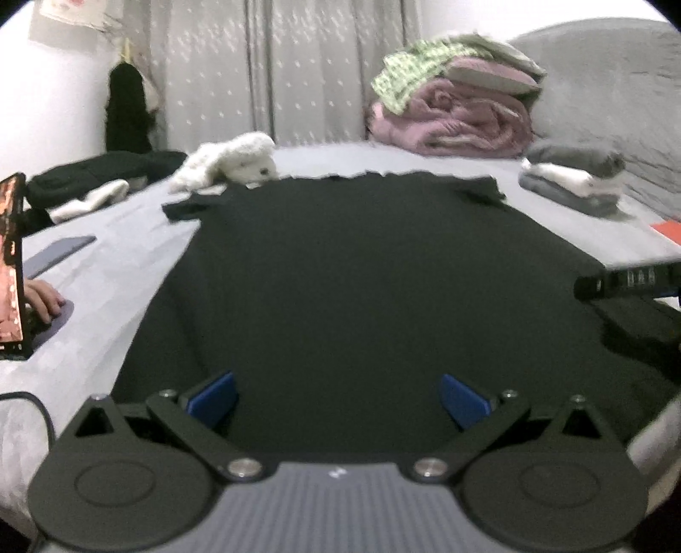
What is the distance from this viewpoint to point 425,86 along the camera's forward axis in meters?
0.918

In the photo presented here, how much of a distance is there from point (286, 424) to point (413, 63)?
1421 mm

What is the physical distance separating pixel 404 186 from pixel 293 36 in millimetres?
2343

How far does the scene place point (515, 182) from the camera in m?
0.621

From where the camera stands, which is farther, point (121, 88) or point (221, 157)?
point (121, 88)

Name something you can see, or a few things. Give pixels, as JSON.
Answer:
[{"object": "phone", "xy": [13, 263]}]

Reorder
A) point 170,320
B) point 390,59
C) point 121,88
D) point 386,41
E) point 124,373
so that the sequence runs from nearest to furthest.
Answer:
point 124,373 < point 170,320 < point 390,59 < point 121,88 < point 386,41

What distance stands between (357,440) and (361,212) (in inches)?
12.35

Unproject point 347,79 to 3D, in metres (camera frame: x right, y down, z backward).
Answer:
(0.079, -1.755, -2.102)

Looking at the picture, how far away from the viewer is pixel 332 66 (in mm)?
2028

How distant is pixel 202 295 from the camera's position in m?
0.221

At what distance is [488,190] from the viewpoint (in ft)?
1.639

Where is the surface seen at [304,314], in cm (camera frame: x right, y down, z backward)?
(-2.1, 0.9, -20.1)

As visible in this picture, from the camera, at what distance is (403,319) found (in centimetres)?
19.2

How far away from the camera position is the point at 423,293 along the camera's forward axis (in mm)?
217

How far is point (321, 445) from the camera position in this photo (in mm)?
121

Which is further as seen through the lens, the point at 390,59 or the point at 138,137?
the point at 138,137

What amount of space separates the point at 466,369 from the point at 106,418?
0.158 m
